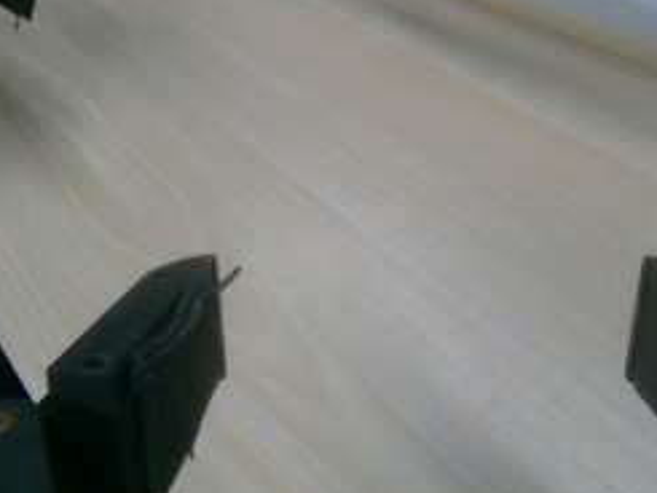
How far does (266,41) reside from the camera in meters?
0.274

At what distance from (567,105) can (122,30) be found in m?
0.221

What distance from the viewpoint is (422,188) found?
0.205m

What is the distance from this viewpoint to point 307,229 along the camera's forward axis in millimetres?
205

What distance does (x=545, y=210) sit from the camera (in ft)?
0.618

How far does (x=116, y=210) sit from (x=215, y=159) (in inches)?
1.66

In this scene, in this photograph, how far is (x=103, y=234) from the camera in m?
0.224

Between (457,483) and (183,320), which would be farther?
(457,483)

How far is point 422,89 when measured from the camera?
0.235 meters

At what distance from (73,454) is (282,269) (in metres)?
0.131

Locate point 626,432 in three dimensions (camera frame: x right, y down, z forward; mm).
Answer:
(77, 48, 144)

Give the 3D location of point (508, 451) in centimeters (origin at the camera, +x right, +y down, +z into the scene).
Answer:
(4.7, 5.3, 14.8)

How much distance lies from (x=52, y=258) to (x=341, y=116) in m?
0.122

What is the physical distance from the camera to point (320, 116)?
237mm

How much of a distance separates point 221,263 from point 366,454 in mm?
83

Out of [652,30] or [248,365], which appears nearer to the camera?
[248,365]

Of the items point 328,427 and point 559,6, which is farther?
point 559,6

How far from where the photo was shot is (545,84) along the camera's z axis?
222 millimetres

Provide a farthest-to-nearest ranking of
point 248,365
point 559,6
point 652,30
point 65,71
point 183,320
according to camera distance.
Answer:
point 65,71 > point 559,6 > point 652,30 > point 248,365 > point 183,320

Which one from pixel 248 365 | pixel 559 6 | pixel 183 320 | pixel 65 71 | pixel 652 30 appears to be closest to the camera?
pixel 183 320

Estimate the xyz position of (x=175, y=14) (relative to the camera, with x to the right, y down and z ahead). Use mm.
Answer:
(-77, -118, 303)

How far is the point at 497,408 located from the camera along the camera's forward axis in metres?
0.155

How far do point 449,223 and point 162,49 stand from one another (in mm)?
175
